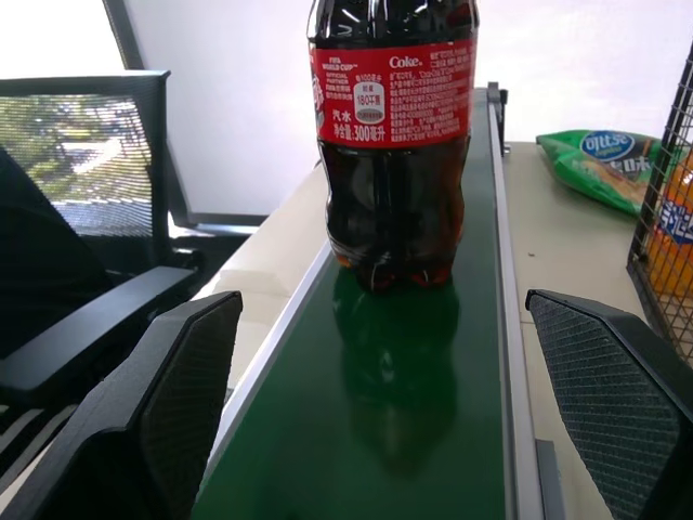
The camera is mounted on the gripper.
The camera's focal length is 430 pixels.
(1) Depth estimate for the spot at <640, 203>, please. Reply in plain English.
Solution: The range from the camera to the spot at <640, 203> is 37.9 centimetres.
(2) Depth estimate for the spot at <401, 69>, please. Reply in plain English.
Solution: The range from the camera to the spot at <401, 69> is 14.5 centimetres.
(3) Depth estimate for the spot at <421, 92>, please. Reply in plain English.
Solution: The range from the camera to the spot at <421, 92> is 15.0 centimetres.
